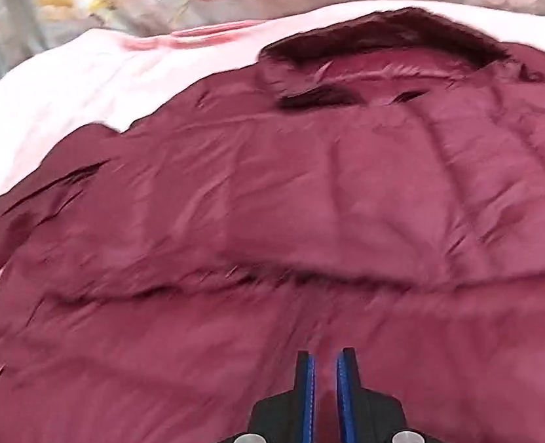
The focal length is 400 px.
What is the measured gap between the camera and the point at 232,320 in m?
0.172

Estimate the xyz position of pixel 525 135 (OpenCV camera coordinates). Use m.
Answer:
(0.150, -0.056, 0.208)

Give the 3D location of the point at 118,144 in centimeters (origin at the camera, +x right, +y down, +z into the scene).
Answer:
(-14.6, -7.4, 36.1)

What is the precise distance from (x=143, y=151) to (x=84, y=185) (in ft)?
0.194

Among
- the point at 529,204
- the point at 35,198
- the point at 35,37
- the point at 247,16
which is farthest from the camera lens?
the point at 35,37

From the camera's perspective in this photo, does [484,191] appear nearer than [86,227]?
Yes

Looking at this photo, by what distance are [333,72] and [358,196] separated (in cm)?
21.2

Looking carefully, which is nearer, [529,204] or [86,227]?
[529,204]

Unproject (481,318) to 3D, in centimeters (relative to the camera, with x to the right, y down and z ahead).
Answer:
(8.0, 3.6, 13.8)

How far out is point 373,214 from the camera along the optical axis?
0.641 feet

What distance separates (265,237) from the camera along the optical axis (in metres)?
0.203

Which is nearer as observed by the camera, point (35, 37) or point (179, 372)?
point (179, 372)

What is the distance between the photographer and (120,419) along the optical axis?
0.143 m

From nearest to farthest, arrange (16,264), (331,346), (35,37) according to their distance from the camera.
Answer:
(331,346) → (16,264) → (35,37)

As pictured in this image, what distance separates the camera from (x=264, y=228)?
0.209 metres

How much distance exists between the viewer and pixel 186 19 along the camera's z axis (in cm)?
60.8

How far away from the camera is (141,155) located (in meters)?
0.332

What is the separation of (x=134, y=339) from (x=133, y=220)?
0.098m

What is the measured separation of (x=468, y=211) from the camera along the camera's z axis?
0.182 meters

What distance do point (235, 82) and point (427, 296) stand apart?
31.8cm

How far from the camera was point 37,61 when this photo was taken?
2.030 ft

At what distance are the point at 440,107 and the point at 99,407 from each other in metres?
0.263

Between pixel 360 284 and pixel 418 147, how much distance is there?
101 mm
